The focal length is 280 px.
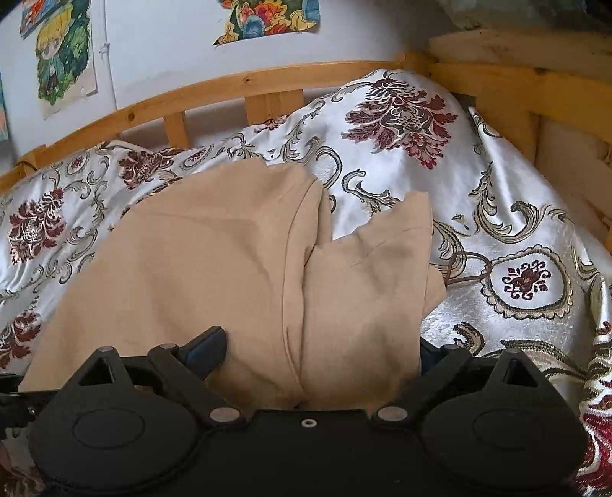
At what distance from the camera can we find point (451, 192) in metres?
0.264

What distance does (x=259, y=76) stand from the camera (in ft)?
1.510

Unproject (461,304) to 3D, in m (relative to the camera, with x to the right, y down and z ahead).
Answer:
(0.088, 0.023, 0.148)

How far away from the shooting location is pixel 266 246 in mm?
168

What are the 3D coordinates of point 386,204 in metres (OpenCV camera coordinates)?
(0.070, -0.055, 0.254)

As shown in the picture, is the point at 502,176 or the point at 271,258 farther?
the point at 502,176

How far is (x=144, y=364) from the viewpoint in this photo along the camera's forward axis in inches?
2.96

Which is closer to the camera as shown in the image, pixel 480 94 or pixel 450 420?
pixel 450 420

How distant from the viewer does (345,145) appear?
1.037ft

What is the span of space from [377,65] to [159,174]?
18.32 inches

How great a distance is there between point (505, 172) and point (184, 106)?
577 mm

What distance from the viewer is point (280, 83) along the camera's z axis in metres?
0.472

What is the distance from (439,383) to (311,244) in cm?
12.5

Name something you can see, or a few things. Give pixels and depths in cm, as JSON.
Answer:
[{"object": "tan garment", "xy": [214, 260], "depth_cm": 16.1}, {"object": "wall", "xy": [143, 57], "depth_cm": 45.3}]

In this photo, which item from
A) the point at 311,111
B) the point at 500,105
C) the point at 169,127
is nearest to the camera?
the point at 500,105

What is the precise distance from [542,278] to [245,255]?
183 mm

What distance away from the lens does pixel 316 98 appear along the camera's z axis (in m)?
0.494

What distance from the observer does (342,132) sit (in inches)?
12.91
